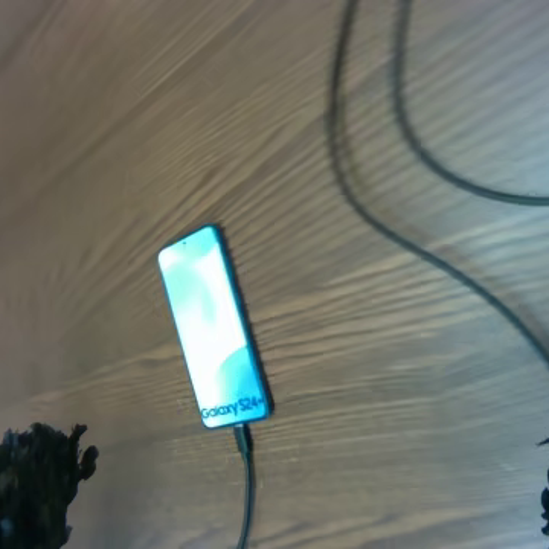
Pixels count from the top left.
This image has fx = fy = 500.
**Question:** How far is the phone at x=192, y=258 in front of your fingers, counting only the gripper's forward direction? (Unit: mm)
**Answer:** about 305 mm

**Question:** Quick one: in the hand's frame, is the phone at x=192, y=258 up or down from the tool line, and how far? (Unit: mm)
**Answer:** down by 89 mm

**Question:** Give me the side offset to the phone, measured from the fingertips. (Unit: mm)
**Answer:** left by 106 mm

